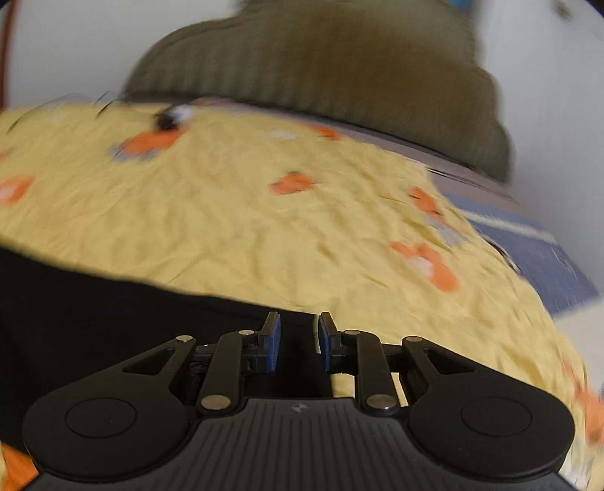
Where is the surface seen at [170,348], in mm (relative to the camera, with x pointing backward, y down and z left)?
(-82, 30, 42)

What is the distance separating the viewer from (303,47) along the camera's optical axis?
0.869 meters

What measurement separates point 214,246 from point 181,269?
42 millimetres

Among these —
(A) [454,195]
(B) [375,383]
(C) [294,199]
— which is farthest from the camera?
(A) [454,195]

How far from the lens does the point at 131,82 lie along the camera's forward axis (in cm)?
80.3

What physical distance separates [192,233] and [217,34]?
96.5cm

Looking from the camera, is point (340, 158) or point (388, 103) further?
point (388, 103)

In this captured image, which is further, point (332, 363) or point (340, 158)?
point (340, 158)

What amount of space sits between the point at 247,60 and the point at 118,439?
3.728 feet

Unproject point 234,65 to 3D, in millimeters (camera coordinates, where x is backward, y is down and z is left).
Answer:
(-869, -707, 243)

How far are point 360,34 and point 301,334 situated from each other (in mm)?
1168

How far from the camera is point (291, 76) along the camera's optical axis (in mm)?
939

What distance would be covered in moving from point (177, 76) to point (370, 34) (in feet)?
2.551

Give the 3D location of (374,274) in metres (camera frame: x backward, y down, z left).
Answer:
(-0.276, 0.019, -0.074)

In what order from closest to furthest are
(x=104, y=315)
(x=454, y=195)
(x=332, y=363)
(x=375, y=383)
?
(x=375, y=383) < (x=332, y=363) < (x=104, y=315) < (x=454, y=195)

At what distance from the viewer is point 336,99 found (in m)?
1.035

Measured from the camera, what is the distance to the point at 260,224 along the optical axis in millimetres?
296

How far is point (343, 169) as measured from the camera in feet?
1.619

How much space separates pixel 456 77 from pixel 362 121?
57.4cm

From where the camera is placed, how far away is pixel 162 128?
0.475 meters

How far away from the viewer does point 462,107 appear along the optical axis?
112.9 cm

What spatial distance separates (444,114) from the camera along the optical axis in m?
1.146

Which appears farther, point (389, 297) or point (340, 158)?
point (340, 158)
